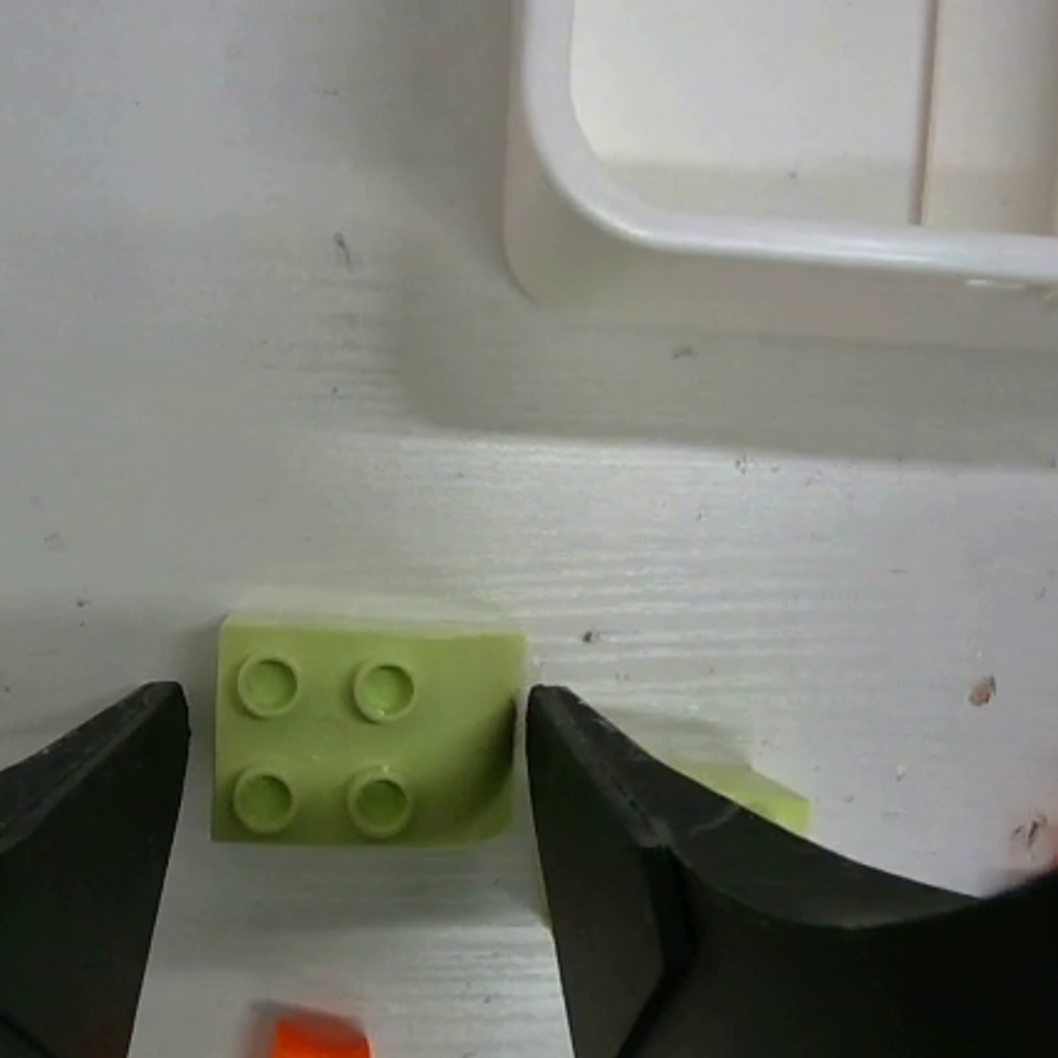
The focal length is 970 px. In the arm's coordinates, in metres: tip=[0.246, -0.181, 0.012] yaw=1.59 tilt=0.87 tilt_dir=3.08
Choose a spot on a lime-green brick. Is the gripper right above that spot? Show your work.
Lime-green brick: at (360, 734)
Going straight down, the gripper lands at: (369, 706)
Error right in the image ≈ -0.001 m
Error up in the image ≈ -0.004 m
Image right, in the arm's axes = (cos(yaw), sin(yaw)) = (cos(1.59), sin(1.59)) = (-0.019, 1.000)
Image up, in the arm's axes = (-sin(yaw), cos(yaw)) = (-1.000, -0.019)
Move = error right × image right + error up × image up = -0.001 × (-0.019, 1.000) + (-0.004) × (-1.000, -0.019) = (0.004, -0.001) m
Goal = tip + move = (0.246, -0.181) + (0.004, -0.001) = (0.250, -0.182) m
Length of the move = √(0.004² + (-0.001)²) = 0.004 m
Lined up (within 0.02 m)? 0.004 < 0.02, so yes
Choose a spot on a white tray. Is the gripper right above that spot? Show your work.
White tray: at (932, 167)
Going straight down, the gripper lands at: (369, 706)
Error right in the image ≈ 0.093 m
Error up in the image ≈ 0.084 m
Image right, in the arm's axes = (cos(yaw), sin(yaw)) = (cos(1.59), sin(1.59)) = (-0.019, 1.000)
Image up, in the arm's axes = (-sin(yaw), cos(yaw)) = (-1.000, -0.019)
Move = error right × image right + error up × image up = 0.093 × (-0.019, 1.000) + 0.084 × (-1.000, -0.019) = (-0.086, 0.091) m
Goal = tip + move = (0.246, -0.181) + (-0.086, 0.091) = (0.160, -0.090) m
Length of the move = √((-0.086)² + 0.091²) = 0.125 m
Lined up (within 0.02 m)? 0.125 ≥ 0.02, so no
